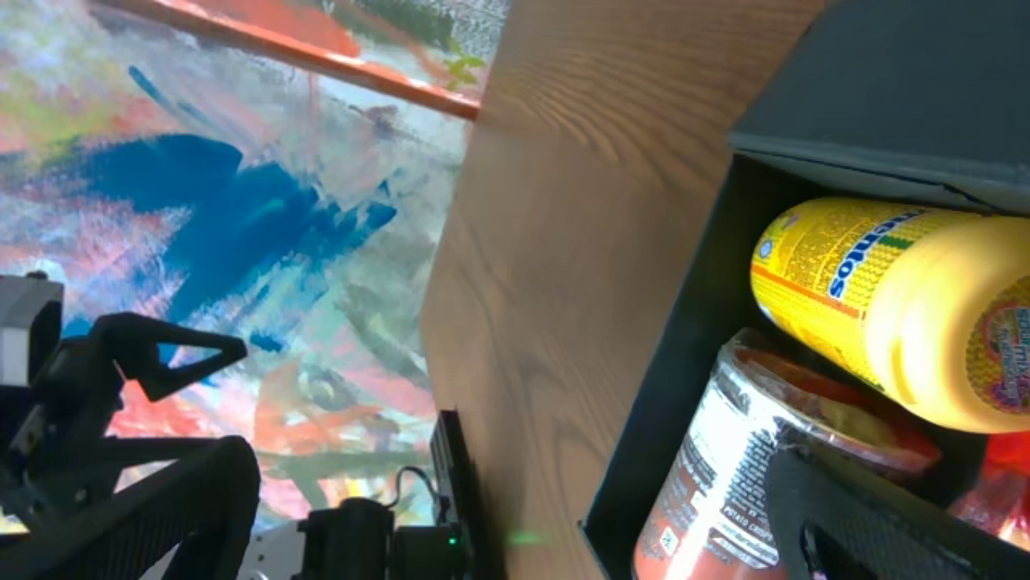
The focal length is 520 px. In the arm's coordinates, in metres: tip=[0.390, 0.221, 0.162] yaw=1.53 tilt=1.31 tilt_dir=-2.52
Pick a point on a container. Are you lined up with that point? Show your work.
Container: pixel (892, 281)
Spot straight below the gripper: (957, 500)
Offset right in the image ≈ 0.023 m (measured parallel to the ground, though from here the point appears left of the landing spot)
Offset up in the image ≈ 0.049 m
Image right, in the arm's axes = (cos(yaw), sin(yaw)) = (cos(1.53), sin(1.53)) = (0.041, 0.999)
Image up, in the arm's axes = (-sin(yaw), cos(yaw)) = (-0.999, 0.041)
Move = offset right × image right + offset up × image up = 0.023 × (0.041, 0.999) + 0.049 × (-0.999, 0.041) = (-0.048, 0.025) m
Target = tip + move = (0.390, 0.221) + (-0.048, 0.025) = (0.342, 0.246) m
Length of the move = √((-0.048)² + 0.025²) = 0.054 m
Lined up (within 0.02 m)? 0.054 ≥ 0.02, so no
